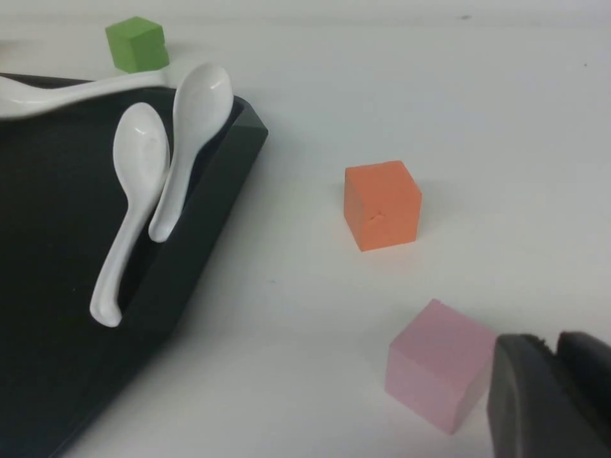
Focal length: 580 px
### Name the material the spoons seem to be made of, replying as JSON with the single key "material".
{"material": "plastic"}

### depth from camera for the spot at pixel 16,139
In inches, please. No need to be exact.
The image puts the spot at pixel 16,139 at a depth of 16 in.

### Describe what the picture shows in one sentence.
White spoons rest on a black tray-like object on a pale surface, with green, orange and pink blocks nearby and dark gripper fingers at the lower right.

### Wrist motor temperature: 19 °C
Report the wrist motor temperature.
19 °C

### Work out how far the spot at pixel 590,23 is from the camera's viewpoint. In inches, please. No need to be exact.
The camera sees the spot at pixel 590,23 at a depth of 22 in.

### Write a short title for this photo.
Spoons and Blocks on a Tabletop

